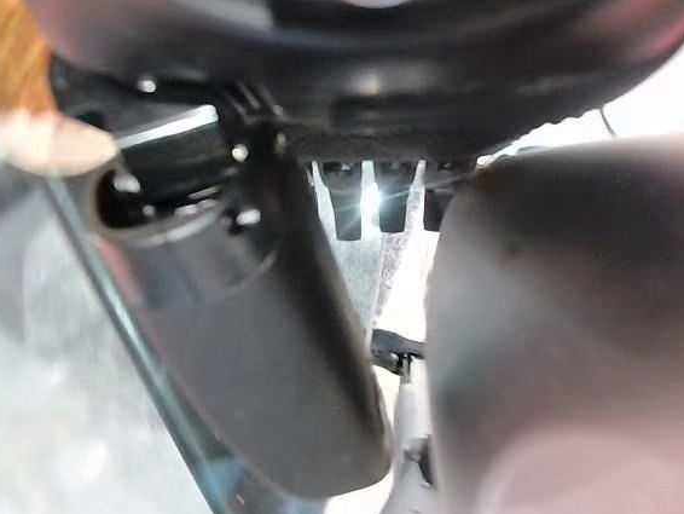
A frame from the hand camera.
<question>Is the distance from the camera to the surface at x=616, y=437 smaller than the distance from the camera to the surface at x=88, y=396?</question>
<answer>yep</answer>
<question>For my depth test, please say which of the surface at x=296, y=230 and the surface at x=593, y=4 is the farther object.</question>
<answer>The surface at x=296, y=230, it's more distant.</answer>
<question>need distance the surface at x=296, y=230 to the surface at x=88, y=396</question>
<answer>Straight line: 354 mm.</answer>
